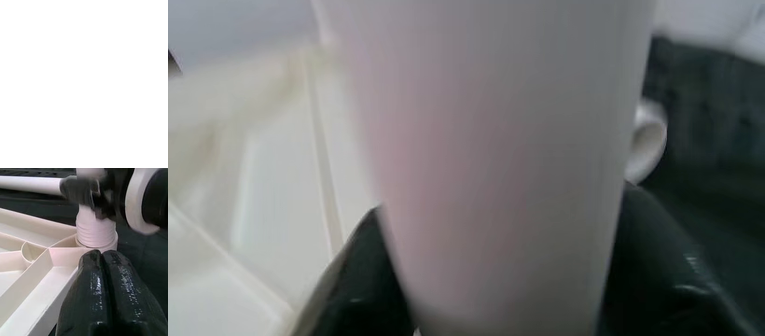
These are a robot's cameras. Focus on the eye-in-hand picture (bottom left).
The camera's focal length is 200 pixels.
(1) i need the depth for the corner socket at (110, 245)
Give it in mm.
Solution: Approximately 234 millimeters.
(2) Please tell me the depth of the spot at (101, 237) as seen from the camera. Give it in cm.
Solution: Approximately 22.7 centimeters.
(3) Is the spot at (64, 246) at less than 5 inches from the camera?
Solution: No.
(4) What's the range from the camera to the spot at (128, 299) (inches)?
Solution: Approximately 2.4 inches.
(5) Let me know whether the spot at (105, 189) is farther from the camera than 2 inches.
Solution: Yes.
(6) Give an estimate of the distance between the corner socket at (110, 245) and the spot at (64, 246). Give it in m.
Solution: Approximately 0.059 meters.
